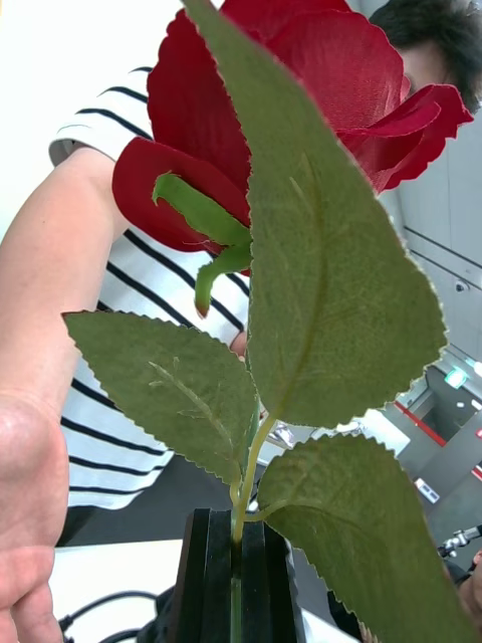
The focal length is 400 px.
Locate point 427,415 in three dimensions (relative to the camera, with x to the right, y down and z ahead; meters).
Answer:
(2.423, 1.204, 5.031)

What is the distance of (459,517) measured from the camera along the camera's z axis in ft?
15.052

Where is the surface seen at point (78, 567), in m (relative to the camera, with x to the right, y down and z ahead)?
(-0.238, 0.366, 0.580)

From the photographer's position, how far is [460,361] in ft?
16.823

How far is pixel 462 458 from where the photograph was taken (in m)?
4.731

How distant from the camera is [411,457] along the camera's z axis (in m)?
4.818

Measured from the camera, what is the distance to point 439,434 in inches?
195.17

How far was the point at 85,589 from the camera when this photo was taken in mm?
558

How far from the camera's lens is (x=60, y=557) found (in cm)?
56.8

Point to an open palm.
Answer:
[24, 502]

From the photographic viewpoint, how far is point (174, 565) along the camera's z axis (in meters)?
0.756
